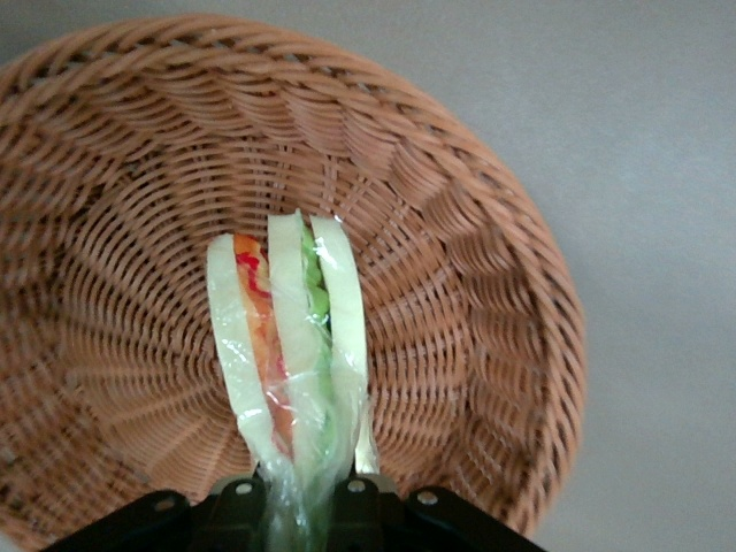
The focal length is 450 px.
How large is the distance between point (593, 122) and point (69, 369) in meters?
0.28

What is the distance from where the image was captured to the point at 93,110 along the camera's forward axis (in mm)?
166

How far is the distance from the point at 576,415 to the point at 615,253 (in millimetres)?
82

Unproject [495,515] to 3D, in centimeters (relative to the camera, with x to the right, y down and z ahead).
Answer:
(5.6, 10.6, 20.0)

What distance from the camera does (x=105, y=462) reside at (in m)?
0.25

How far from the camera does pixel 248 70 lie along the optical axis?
0.15 meters

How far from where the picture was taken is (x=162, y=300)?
0.713ft

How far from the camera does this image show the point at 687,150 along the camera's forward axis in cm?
19.3

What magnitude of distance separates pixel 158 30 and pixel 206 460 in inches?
8.34

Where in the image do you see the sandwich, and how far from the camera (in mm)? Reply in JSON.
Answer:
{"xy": [294, 344], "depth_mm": 147}

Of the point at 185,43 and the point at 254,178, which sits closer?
the point at 185,43

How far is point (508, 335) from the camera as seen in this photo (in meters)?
0.19

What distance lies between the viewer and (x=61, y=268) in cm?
21.8

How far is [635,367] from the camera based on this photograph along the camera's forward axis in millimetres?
229

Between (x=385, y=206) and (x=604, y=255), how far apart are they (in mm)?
107

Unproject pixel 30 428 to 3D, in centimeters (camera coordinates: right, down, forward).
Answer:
(-17.5, 7.6, 22.8)

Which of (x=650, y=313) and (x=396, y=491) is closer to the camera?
(x=396, y=491)

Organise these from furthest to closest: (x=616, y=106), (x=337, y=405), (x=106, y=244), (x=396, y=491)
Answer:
(x=106, y=244) → (x=616, y=106) → (x=337, y=405) → (x=396, y=491)
